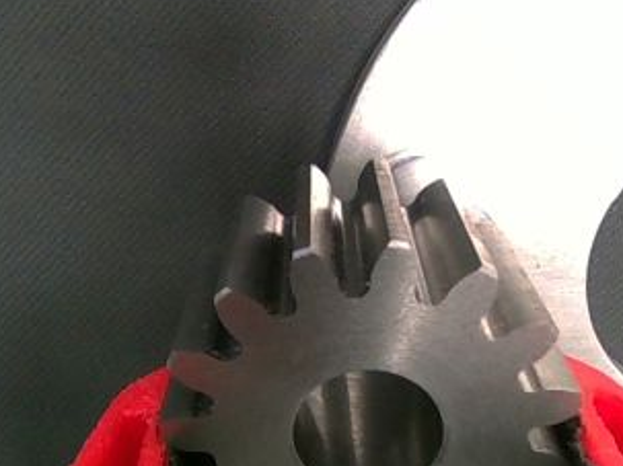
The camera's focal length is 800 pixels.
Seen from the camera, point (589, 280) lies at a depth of 135 mm.
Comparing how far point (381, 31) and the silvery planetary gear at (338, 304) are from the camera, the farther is point (381, 31).
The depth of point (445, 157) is 124 mm.
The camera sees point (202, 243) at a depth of 135 mm.
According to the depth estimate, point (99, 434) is 79 mm from the camera.
